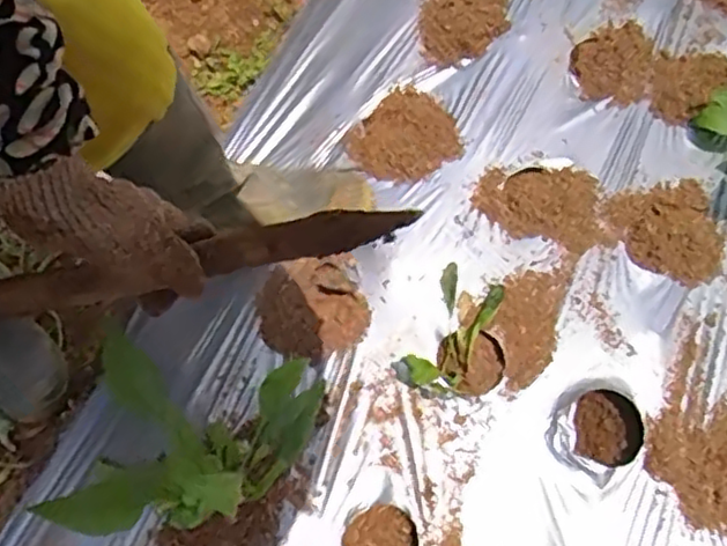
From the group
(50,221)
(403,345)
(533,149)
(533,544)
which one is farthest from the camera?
(533,149)

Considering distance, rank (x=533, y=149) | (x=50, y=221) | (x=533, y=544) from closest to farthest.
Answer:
(x=50, y=221)
(x=533, y=544)
(x=533, y=149)

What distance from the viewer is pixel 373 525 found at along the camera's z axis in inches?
30.96

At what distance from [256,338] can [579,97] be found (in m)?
0.499

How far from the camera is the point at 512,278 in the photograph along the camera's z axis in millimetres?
869

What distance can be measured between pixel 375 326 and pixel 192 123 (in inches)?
11.37

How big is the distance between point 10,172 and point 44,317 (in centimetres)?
70.8

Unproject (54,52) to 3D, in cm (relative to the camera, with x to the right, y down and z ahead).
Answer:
(-16.6, -11.8, 41.0)

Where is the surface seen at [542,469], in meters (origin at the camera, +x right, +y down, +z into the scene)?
(0.183, 0.201, 0.787)

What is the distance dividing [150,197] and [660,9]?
79.5 cm

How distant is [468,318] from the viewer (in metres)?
0.847

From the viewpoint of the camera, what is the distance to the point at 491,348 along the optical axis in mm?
847

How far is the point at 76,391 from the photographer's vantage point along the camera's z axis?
3.354 ft

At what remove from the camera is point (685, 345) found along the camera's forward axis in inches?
33.17

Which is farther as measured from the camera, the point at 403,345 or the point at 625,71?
the point at 625,71

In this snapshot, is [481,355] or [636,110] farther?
[636,110]

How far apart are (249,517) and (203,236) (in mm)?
357

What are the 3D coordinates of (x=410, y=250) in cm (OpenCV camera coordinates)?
(5.5, -2.6, 88.3)

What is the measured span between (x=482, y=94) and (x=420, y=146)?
10.8 centimetres

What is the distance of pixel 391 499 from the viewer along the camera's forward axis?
784 millimetres

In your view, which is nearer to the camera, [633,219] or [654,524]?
[654,524]

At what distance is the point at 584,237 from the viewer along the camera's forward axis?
2.895ft

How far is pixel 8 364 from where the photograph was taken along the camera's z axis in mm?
996
